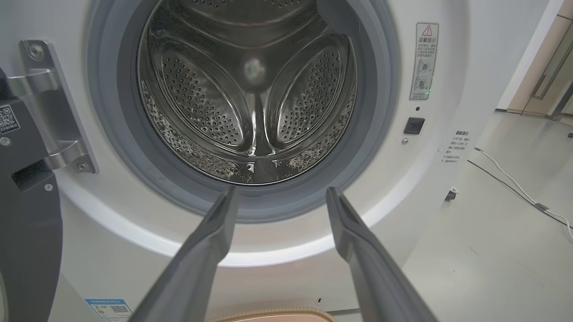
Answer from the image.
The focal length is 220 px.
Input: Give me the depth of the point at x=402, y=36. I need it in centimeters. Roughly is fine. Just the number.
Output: 22
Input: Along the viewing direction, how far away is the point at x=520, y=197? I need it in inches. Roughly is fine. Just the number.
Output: 44
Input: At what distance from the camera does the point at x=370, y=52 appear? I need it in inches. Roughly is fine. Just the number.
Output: 9
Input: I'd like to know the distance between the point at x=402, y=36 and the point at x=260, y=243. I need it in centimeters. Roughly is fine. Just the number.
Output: 33
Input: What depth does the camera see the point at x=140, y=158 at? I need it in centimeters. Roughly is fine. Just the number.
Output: 26
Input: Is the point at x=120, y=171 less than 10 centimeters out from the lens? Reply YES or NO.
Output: NO
